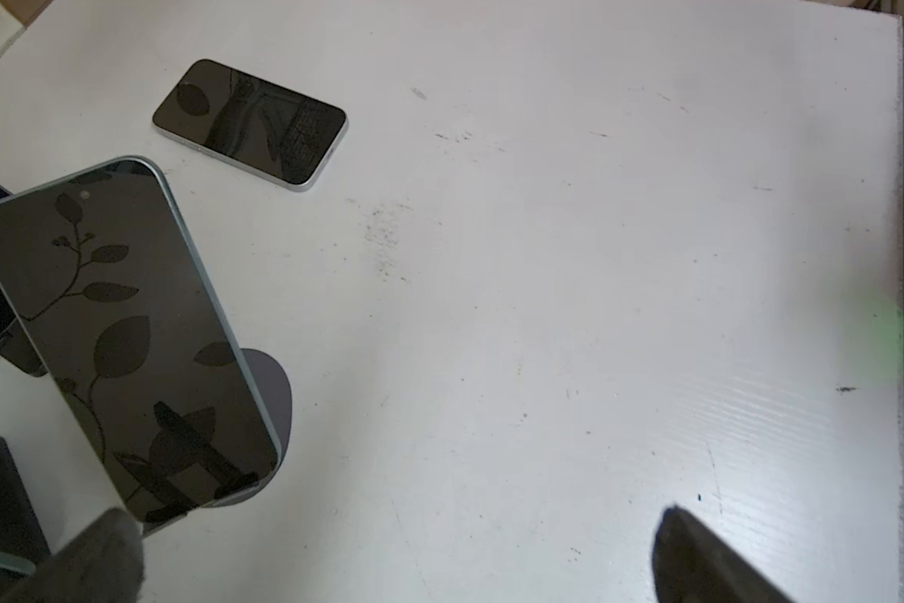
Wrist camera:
[request] With image rows numbered from the top starting at zero, is the row number of the tall phone at (248, 121) smaller than that of the dark phone at (89, 250)?
[reply] Yes.
[request] Sorting items by how far they are from the camera, closest first, does the dark phone at (89, 250) come after the tall phone at (248, 121)?
[reply] No.
